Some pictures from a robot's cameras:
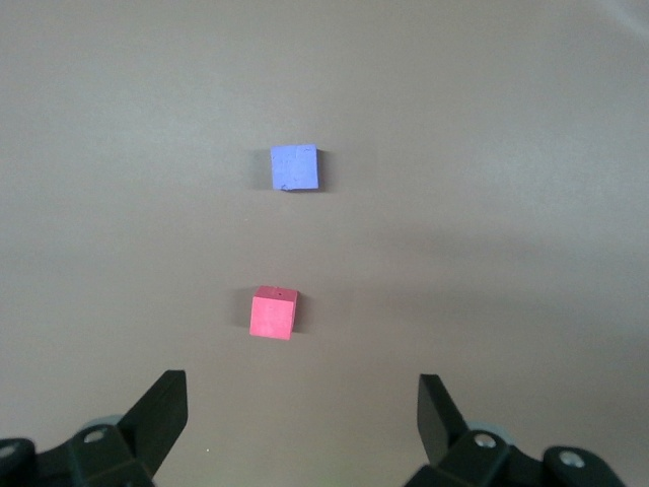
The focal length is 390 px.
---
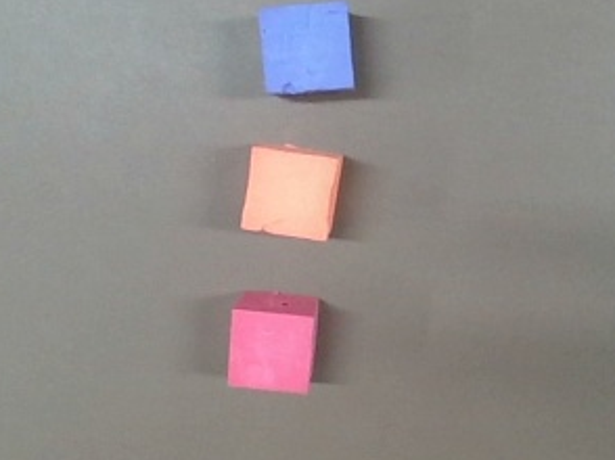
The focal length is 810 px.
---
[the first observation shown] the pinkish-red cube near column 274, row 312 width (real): 6.6cm.
